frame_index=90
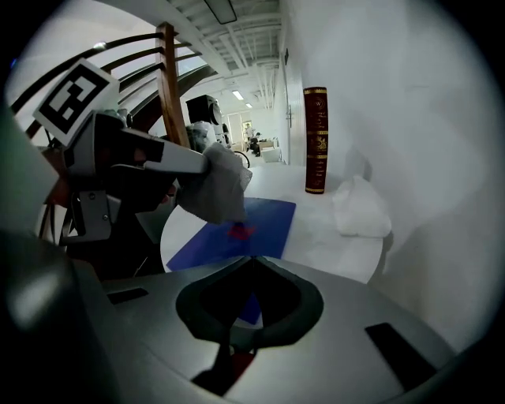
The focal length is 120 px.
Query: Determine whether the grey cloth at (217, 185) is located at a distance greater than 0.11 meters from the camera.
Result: yes
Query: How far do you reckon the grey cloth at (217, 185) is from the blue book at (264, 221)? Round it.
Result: 0.11 meters
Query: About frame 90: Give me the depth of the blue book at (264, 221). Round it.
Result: 0.21 meters
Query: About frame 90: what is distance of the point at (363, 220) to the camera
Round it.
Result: 0.14 meters
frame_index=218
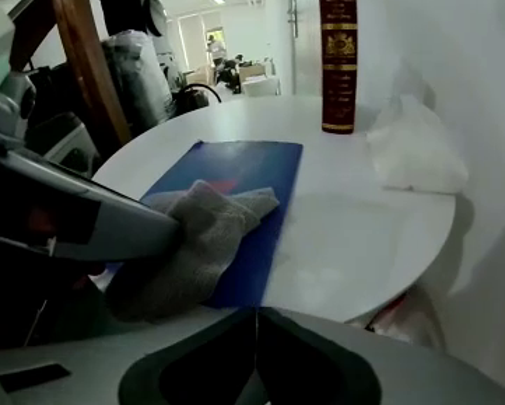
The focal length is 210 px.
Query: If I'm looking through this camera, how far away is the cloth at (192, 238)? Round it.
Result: 0.13 meters
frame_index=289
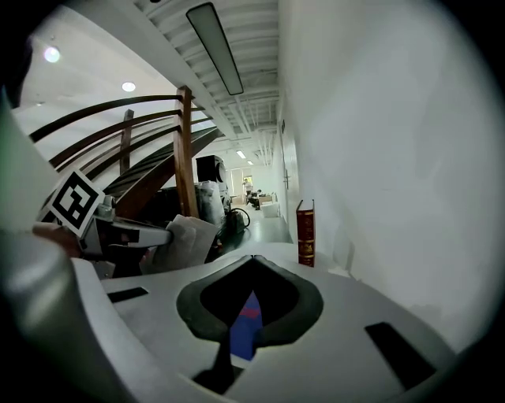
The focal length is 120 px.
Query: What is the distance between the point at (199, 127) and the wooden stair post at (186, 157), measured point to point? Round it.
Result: 1.74 meters
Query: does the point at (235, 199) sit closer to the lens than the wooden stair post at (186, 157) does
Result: no
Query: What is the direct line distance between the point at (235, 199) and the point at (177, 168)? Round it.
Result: 2.97 meters
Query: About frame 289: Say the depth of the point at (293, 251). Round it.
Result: 0.47 meters
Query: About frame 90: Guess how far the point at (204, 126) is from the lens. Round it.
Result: 1.42 meters
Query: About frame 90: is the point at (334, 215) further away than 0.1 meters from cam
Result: yes
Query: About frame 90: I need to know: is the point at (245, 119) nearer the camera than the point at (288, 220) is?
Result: no
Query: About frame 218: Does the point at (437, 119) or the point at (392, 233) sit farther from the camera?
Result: the point at (437, 119)
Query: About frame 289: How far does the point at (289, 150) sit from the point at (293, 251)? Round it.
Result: 1.28 meters
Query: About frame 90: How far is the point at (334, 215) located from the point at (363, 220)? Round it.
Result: 0.06 meters
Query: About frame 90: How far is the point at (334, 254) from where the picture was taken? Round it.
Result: 0.14 meters
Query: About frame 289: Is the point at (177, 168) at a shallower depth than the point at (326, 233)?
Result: no
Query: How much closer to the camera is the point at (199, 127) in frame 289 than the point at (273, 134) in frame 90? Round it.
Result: 1.66 meters
